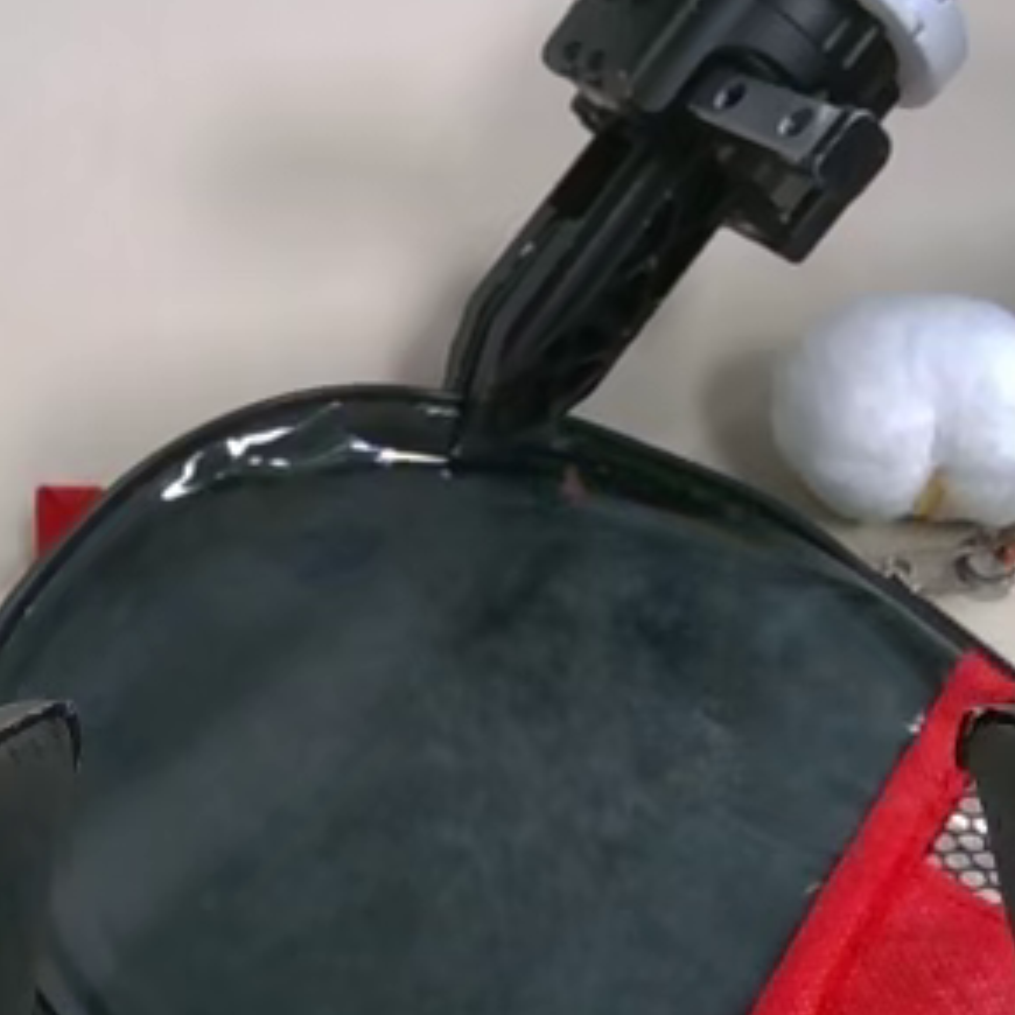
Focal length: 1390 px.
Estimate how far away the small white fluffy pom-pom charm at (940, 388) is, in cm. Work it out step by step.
True size ≈ 4.4 cm
Edge pixels: (934, 520), (945, 299)
Size in the image = √((945 - 934)² + (520 - 299)²) = 221 px
Depth = focal length · true size / size in the image = 1390 · 4.4 / 221 = 27.7 cm
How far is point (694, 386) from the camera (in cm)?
30.5
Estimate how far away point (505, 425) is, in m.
0.28
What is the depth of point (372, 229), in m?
0.34
